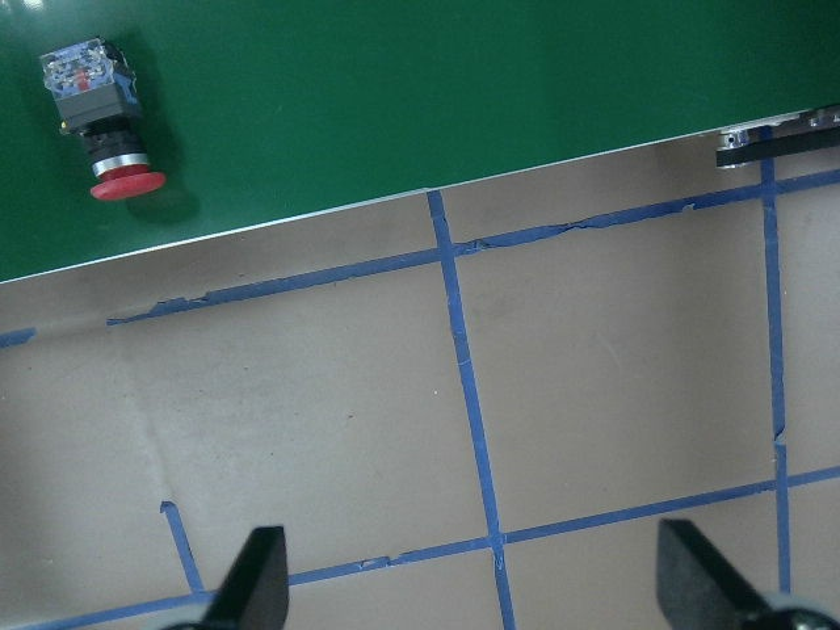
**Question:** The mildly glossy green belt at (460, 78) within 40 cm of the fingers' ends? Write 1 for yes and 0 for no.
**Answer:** 1

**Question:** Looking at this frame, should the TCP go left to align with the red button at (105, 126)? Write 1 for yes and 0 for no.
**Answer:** 1

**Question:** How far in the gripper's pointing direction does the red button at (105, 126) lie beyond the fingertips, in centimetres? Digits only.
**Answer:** 18.3

